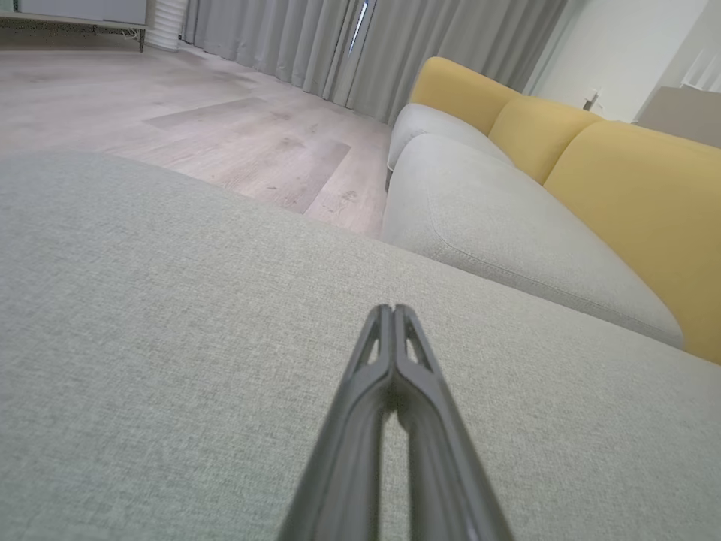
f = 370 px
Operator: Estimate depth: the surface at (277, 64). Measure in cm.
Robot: about 333.5 cm
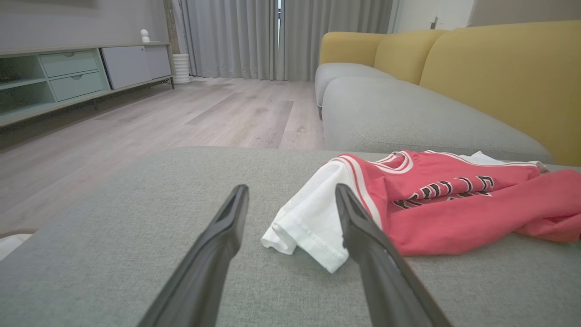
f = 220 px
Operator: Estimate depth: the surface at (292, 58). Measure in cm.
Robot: about 332.1 cm
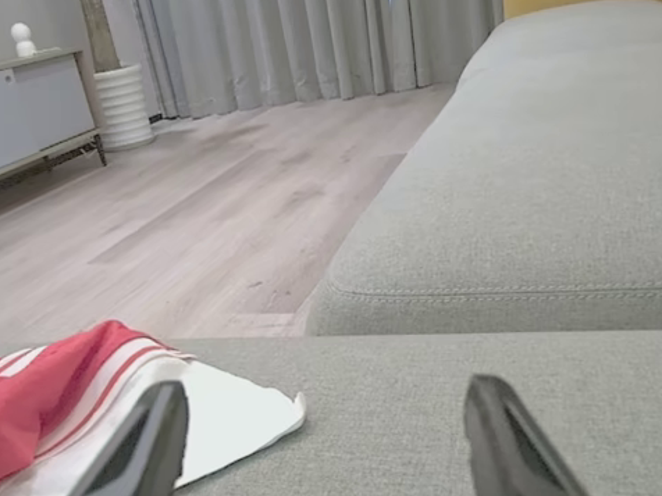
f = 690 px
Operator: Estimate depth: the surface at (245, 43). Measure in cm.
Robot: about 383.7 cm
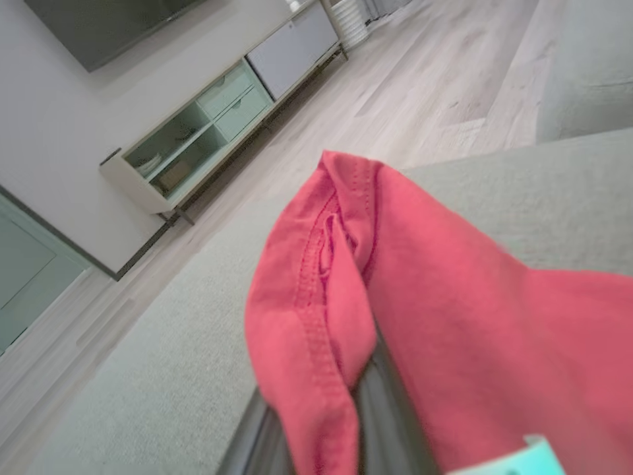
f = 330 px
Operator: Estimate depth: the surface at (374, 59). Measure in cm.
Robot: about 227.6 cm
